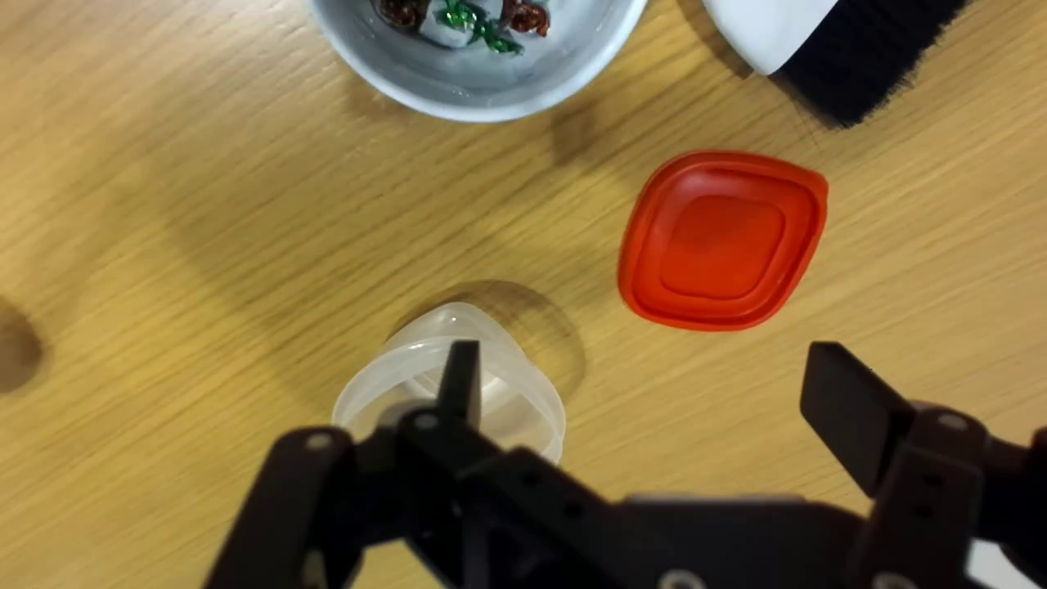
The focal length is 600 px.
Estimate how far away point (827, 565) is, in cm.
8.3
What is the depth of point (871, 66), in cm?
28.8
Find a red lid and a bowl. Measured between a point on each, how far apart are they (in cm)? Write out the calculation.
Red lid: at (729, 213), depth ≈ 34.5 cm
Bowl: at (470, 84), depth ≈ 23.5 cm
Gap in the image plane ≈ 14.2 cm
Depth gap = 34.5 - 23.5 = 11.0 cm
Total distance = √(gap in the image plane² + depth gap²) = √(14.2² + 11.0²) = 18.0 cm
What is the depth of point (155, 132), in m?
0.29
